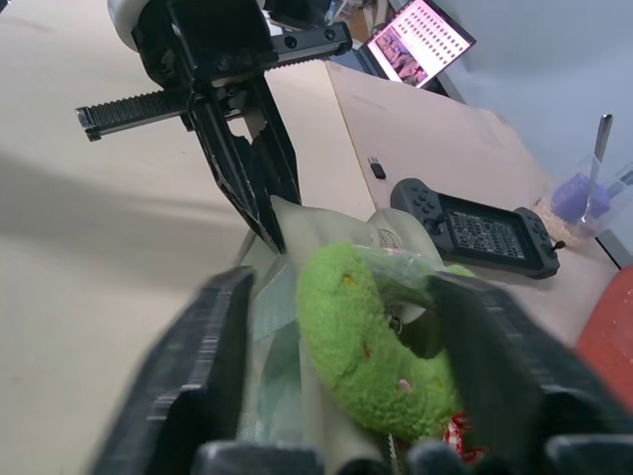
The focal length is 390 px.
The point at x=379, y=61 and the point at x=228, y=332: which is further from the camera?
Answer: point at x=379, y=61
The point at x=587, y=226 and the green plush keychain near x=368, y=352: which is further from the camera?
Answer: point at x=587, y=226
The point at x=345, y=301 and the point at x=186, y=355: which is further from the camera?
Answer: point at x=345, y=301
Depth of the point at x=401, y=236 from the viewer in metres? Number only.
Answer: 0.155
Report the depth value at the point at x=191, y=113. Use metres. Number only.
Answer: 0.156
